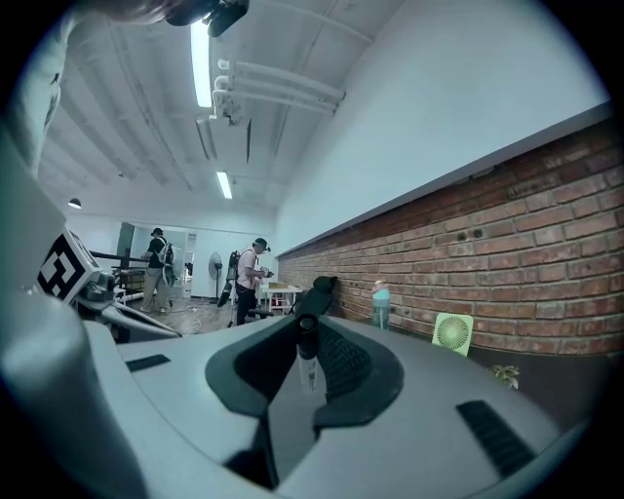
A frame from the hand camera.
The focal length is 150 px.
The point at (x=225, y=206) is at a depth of fifteen feet.
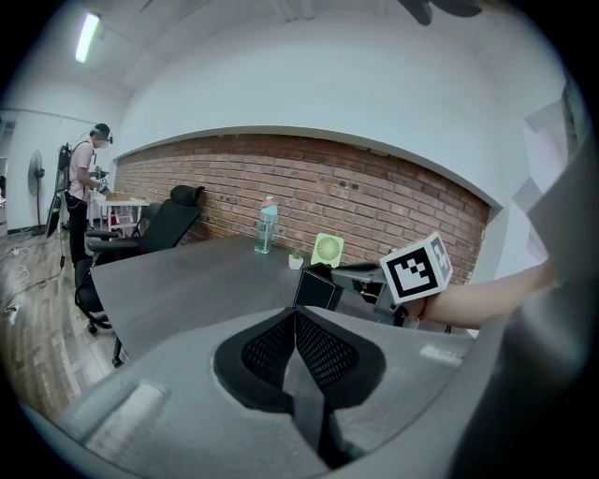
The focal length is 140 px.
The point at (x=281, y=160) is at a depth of three feet.
